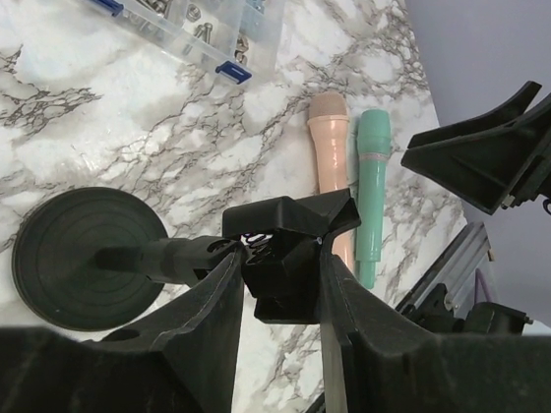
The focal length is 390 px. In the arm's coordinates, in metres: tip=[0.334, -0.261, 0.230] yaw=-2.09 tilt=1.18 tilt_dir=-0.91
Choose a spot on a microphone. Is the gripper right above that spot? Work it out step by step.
Microphone: pixel (374, 127)
Where the gripper would land: (285, 263)
Offset right in the picture ≈ 0.303 m
Offset up in the picture ≈ 0.187 m
Picture right, in the arm's axes = (cos(yaw), sin(yaw)) = (cos(-2.09), sin(-2.09)) = (-0.496, -0.868)
Picture up, in the arm's axes = (-sin(yaw), cos(yaw)) = (0.868, -0.496)
Move = offset right × picture right + offset up × picture up = 0.303 × (-0.496, -0.868) + 0.187 × (0.868, -0.496) = (0.012, -0.356) m
Goal = tip + move = (0.334, -0.261) + (0.012, -0.356) = (0.346, -0.617) m
Distance to move = √(0.012² + (-0.356)²) = 0.356 m
Lined up (within 0.02 m)? 0.356 ≥ 0.02, so no
